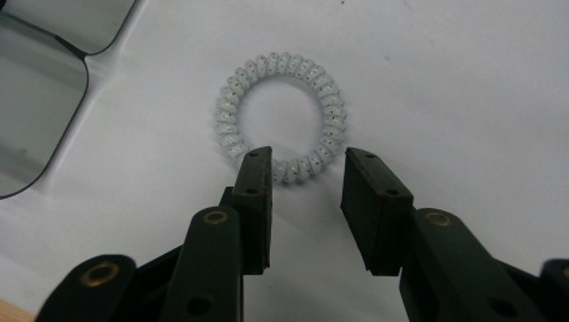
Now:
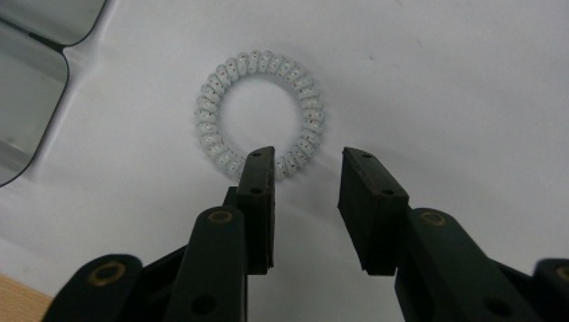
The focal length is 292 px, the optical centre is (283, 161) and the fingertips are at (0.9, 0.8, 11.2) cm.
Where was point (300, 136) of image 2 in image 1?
[322, 134]
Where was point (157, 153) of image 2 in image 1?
[175, 158]
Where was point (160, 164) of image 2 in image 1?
[177, 169]
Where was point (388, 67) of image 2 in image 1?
[404, 66]
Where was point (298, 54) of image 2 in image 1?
[316, 55]
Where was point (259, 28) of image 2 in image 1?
[276, 34]
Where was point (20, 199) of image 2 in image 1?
[28, 213]
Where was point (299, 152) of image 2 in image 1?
[324, 149]
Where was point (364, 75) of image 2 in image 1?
[381, 74]
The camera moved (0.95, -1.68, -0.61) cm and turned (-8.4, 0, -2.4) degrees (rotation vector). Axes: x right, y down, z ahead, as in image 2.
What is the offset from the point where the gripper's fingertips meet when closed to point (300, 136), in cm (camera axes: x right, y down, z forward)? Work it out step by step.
Same point in image 1: (322, 134)
Lens distortion: small
Corrected for the turn = (322, 134) rotated by (8.4, 0, 2.4) degrees = (325, 92)
Shift in y = 92 - 136 = -44 px
Pixels from centre = 92 - 161 = -69 px
Depth = (focal length · move down - pixels from centre · move ahead) / shift = (292 · (-1.68) - (-69) · (-0.61)) / (-44) = (-490.56 - 42.09) / (-44) = -532.65 / (-44) = 12.1 cm
Right of the camera = (x - centre x) · depth / focal length = (300 - 283) · 12.1 / 292 = 0.7 cm
Down from the camera = (y - centre y) · depth / focal length = (136 - 161) · 12.1 / 292 = -1.0 cm
Offset = (right, down, depth) - fingertips = (0.7, -1.0, 12.1) - (0.9, 0.8, 11.2) = (-0.2, -1.8, 0.9) cm
Between the fingers? maybe
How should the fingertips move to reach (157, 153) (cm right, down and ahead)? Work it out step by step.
Same point in image 1: (175, 158)
Lens distortion: small
Corrected for the turn = (175, 158) rotated by (8.4, 0, 2.4) degrees = (175, 110)
Shift in y = 110 - 153 = -43 px
Pixels from centre = 110 - 161 = -51 px
Depth = (focal length · move down - pixels from centre · move ahead) / shift = (292 · (-1.68) - (-51) · (-0.61)) / (-43) = (-490.56 - 31.11) / (-43) = -521.67 / (-43) = 12.1 cm
Right of the camera = (x - centre x) · depth / focal length = (157 - 283) · 12.1 / 292 = -5.2 cm
Down from the camera = (y - centre y) · depth / focal length = (153 - 161) · 12.1 / 292 = -0.3 cm
Offset = (right, down, depth) - fingertips = (-5.2, -0.3, 12.1) - (0.9, 0.8, 11.2) = (-6.1, -1.1, 0.9) cm
Between the fingers? no
